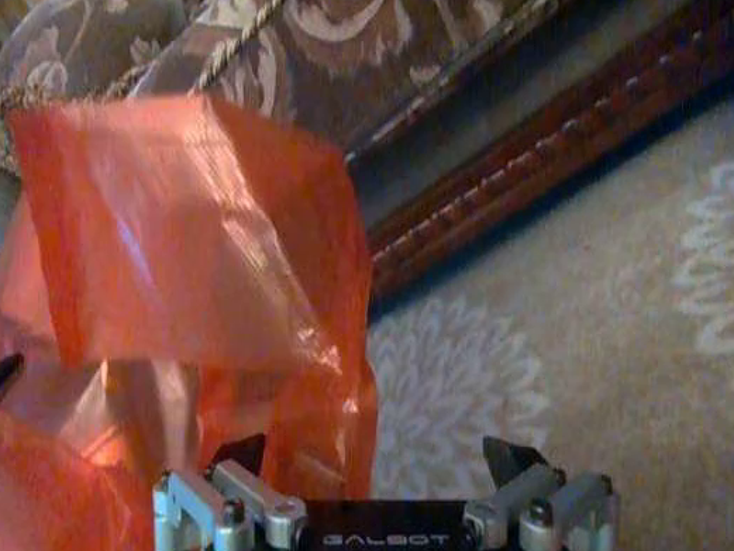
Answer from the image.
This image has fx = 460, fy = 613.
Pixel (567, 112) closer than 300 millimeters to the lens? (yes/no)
No

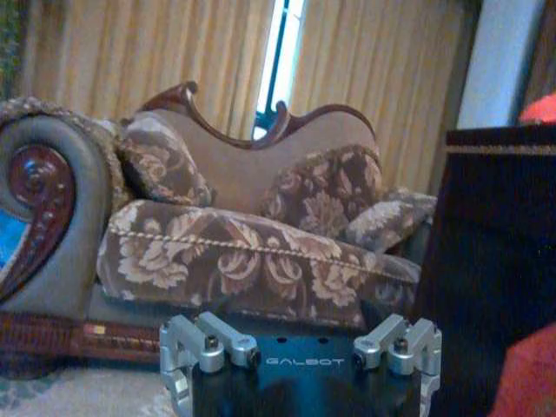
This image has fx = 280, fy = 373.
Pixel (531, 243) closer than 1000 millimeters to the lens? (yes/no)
Yes

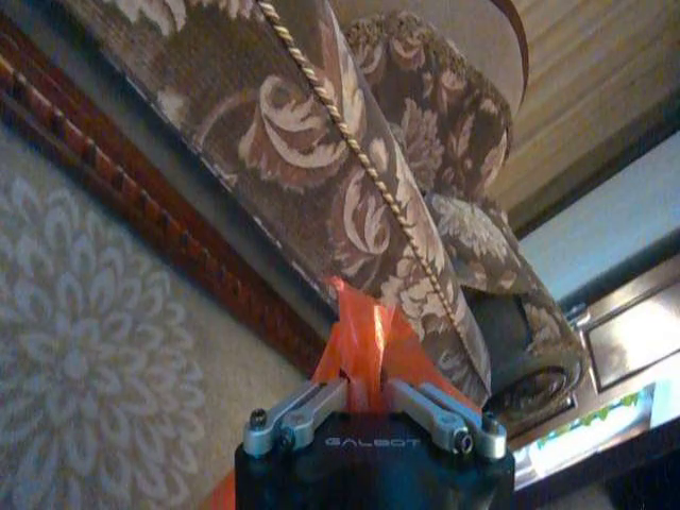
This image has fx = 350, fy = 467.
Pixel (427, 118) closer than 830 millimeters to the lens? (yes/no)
No

